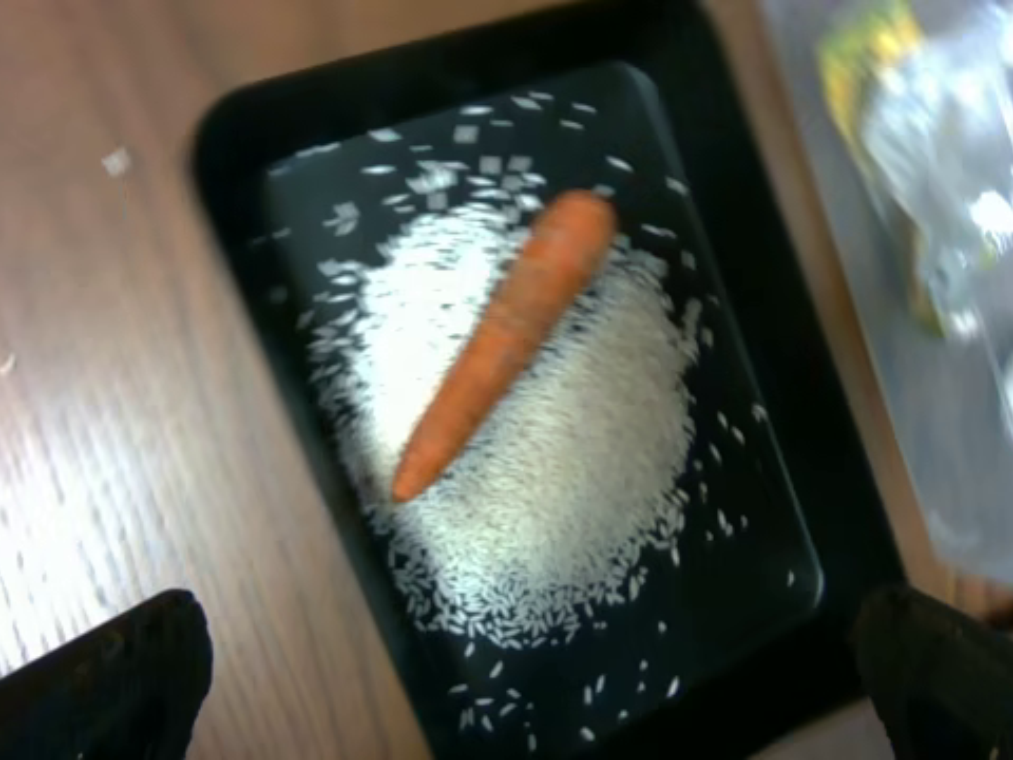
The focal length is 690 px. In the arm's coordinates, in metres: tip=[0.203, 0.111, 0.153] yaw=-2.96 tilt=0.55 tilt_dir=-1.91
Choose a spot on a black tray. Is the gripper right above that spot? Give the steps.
Black tray: at (623, 55)
Spot straight below the gripper: (399, 484)
Offset right in the image ≈ 0.086 m
Offset up in the image ≈ 0.165 m
Image right, in the arm's axes = (cos(yaw), sin(yaw)) = (cos(-2.96), sin(-2.96)) = (-0.984, -0.181)
Image up, in the arm's axes = (-sin(yaw), cos(yaw)) = (0.181, -0.984)
Move = offset right * image right + offset up * image up = 0.086 * (-0.984, -0.181) + 0.165 * (0.181, -0.984) = (-0.055, -0.178) m
Goal = tip + move = (0.203, 0.111) + (-0.055, -0.178) = (0.148, -0.067) m
Length of the move = sqrt((-0.055)^2 + (-0.178)^2) = 0.186 m
Lined up (within 0.02 m)? 0.186 >= 0.02, so no
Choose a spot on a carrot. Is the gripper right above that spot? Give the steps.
Carrot: at (562, 252)
Spot straight below the gripper: (399, 484)
Offset right in the image ≈ 0.054 m
Offset up in the image ≈ 0.080 m
Image right, in the arm's axes = (cos(yaw), sin(yaw)) = (cos(-2.96), sin(-2.96)) = (-0.984, -0.181)
Image up, in the arm's axes = (-sin(yaw), cos(yaw)) = (0.181, -0.984)
Move = offset right * image right + offset up * image up = 0.054 * (-0.984, -0.181) + 0.080 * (0.181, -0.984) = (-0.039, -0.088) m
Goal = tip + move = (0.203, 0.111) + (-0.039, -0.088) = (0.164, 0.023) m
Length of the move = sqrt((-0.039)^2 + (-0.088)^2) = 0.096 m
Lined up (within 0.02 m)? 0.096 >= 0.02, so no
